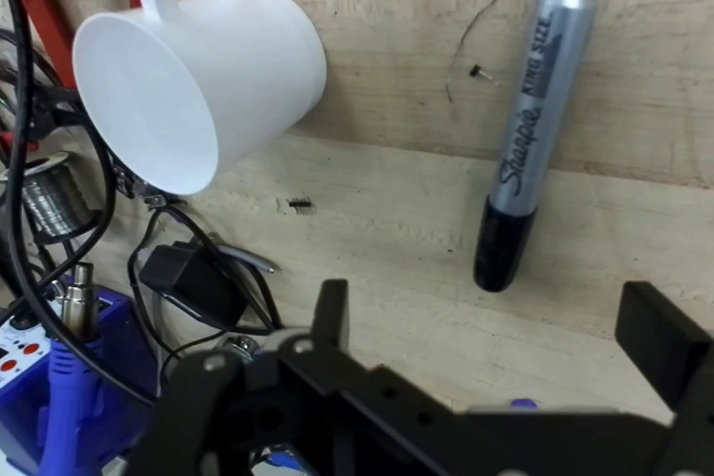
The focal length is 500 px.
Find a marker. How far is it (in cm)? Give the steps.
Position in the image: (531, 130)
Edge pixels: (504, 136), (554, 149)
Span in pixels = sqrt((554 - 504)**2 + (149 - 136)**2) = 52 px
Real span ~ 2.1 cm
Depth = focal length * real span / span in pixels = 500 * 2.1 / 52 = 20.2 cm
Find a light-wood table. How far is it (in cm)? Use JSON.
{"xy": [689, 225], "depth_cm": 21.5}
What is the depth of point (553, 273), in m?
0.26
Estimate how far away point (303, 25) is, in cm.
23.3
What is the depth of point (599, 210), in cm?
22.9
